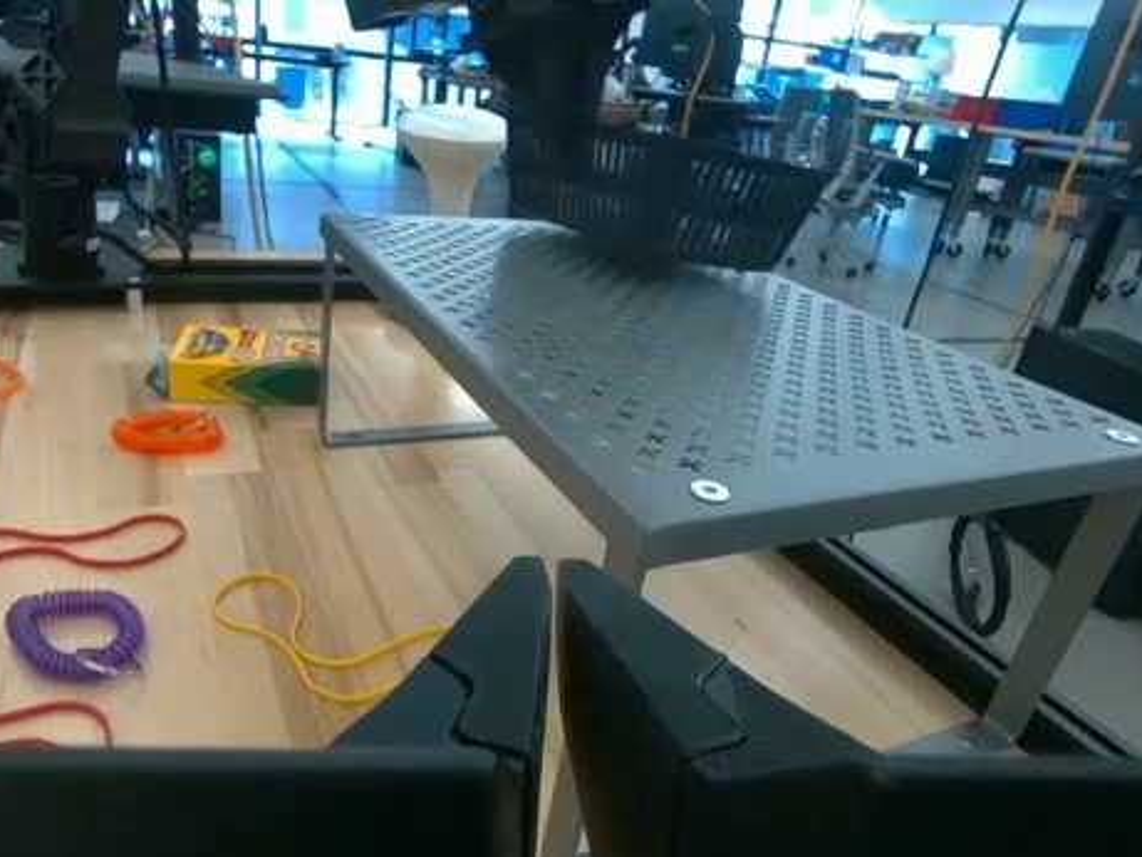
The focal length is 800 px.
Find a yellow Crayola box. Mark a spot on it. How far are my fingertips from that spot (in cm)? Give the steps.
Where the fingertips would meet: pixel (564, 587), depth ≈ 10.9 cm
Yellow Crayola box: pixel (236, 362), depth ≈ 51.7 cm
Forward = object depth - fingertip depth = 51.7 - 10.9 = 40.8 cm
Right of the fingertips ≈ -17.2 cm
Down from the fingertips ≈ -7.5 cm
Total distance = √(forward² + right² + down²) = √(40.8² + (-17.2)² + (-7.5)²) = 44.9 cm
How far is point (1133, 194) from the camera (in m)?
2.427
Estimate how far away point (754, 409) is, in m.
0.246
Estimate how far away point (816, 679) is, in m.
0.346
